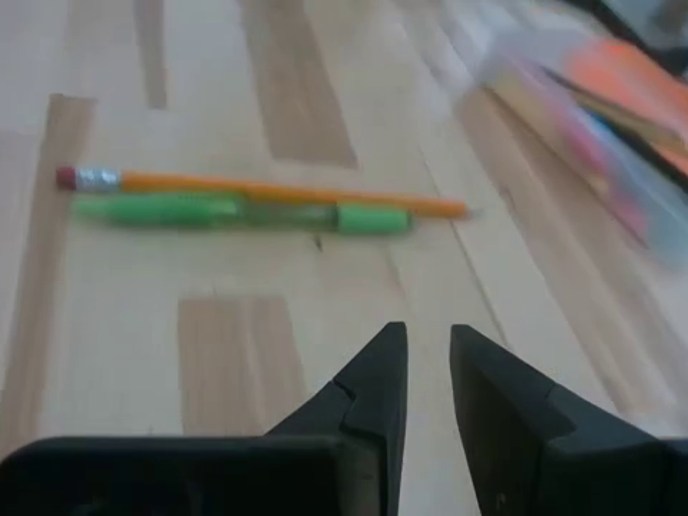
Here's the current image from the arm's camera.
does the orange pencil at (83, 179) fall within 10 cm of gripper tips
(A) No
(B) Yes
A

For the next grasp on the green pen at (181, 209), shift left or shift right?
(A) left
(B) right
A

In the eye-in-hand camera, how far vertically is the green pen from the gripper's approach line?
1.3 cm up

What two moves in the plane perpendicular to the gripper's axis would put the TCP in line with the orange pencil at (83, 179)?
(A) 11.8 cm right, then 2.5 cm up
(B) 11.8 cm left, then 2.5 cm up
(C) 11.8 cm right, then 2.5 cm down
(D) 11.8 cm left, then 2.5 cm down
B

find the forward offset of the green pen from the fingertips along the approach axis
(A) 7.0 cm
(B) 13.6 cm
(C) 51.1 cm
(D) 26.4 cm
A

